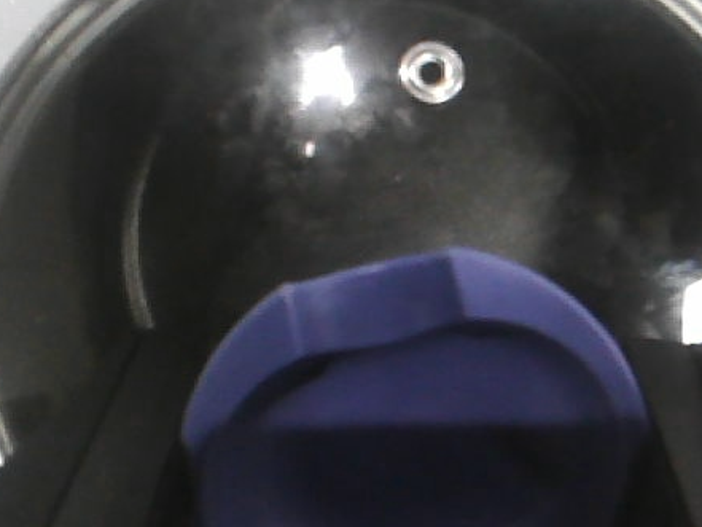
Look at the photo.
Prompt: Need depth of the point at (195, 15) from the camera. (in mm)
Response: Approximately 156 millimeters

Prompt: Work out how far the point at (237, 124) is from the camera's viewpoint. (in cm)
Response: Approximately 23.1 centimeters

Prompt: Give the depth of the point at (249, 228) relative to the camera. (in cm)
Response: Approximately 24.3 centimeters

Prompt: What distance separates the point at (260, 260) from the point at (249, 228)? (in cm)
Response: Approximately 1.1 centimeters

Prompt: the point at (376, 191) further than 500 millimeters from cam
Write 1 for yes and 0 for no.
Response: 0

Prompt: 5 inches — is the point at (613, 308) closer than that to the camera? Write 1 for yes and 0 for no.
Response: 0

